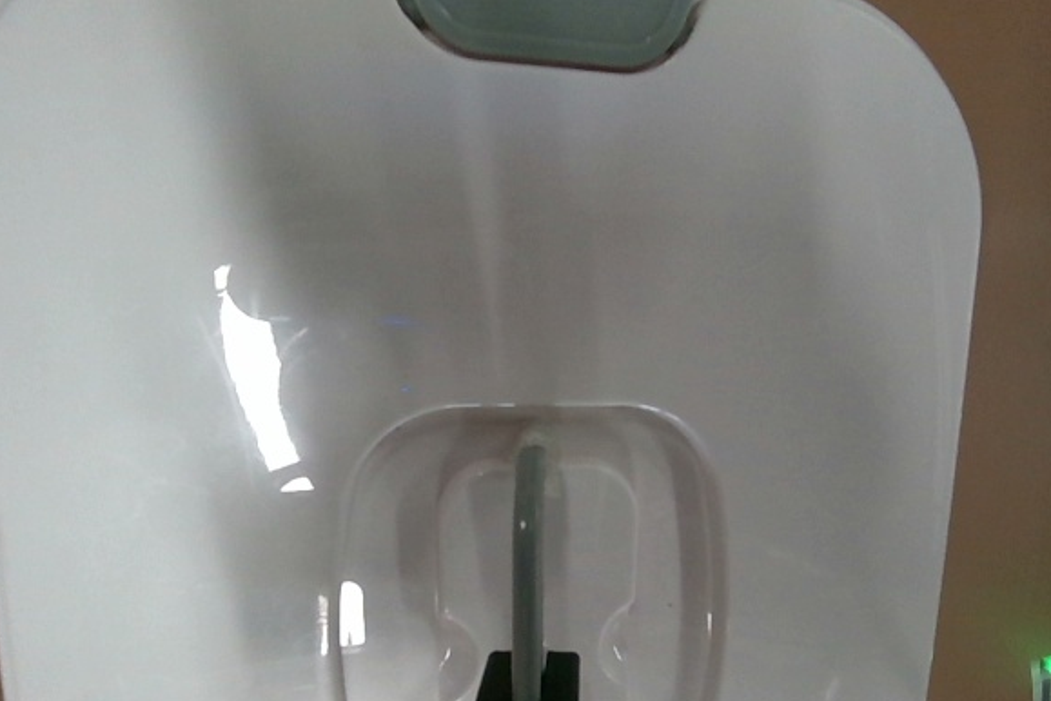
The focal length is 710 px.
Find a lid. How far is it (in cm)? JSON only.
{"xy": [754, 258], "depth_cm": 23.8}
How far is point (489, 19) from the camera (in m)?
0.203
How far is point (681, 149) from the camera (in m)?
0.224
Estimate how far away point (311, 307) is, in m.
0.213
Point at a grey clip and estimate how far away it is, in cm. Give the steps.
Pixel: (541, 24)
Opposite edges: (420, 29), (690, 29)
Apparent size = 690 - 420 = 270 px
True size ≈ 8.1 cm
Distance from the camera = focal length * true size / apparent size = 710 * 8.1 / 270 = 21.3 cm
